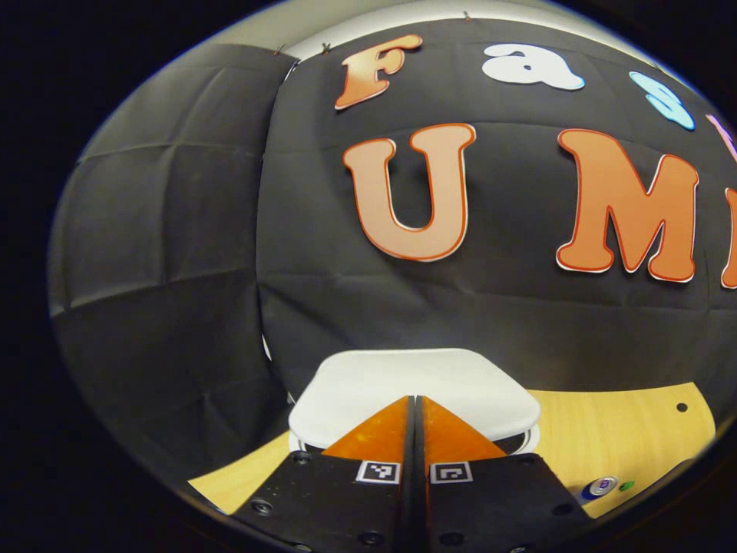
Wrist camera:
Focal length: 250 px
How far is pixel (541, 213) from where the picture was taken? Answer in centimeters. The distance between the lens and pixel (541, 213) is 37.6 cm.
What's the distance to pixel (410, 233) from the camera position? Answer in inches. Measured from the camera, pixel (410, 233) is 21.6 in away.
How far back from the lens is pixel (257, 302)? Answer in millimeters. Seen from the camera, pixel (257, 302) lies at a depth of 817 mm.
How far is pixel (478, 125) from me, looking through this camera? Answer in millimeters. The estimated depth of pixel (478, 125) from the camera is 393 mm.
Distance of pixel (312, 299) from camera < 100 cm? Yes
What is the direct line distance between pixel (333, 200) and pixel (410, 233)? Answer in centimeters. distance from pixel (333, 200) to pixel (410, 233) is roughly 24.6 cm
